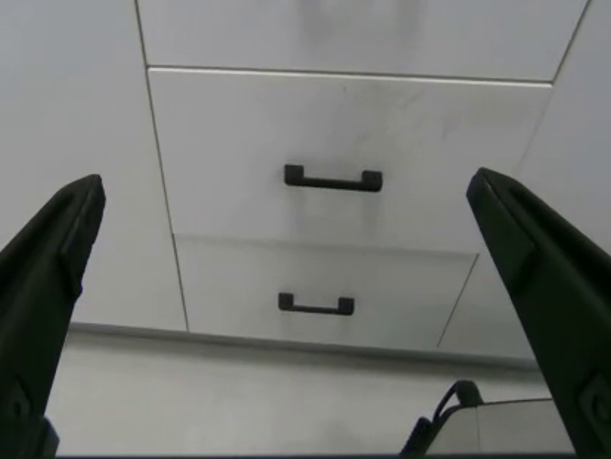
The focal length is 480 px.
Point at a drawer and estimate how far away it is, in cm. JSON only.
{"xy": [468, 12], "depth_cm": 38.9}
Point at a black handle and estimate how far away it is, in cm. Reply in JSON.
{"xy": [284, 298], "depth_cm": 64.9}
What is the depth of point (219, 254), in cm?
61.3
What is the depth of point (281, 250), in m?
0.596
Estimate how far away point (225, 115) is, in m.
0.476
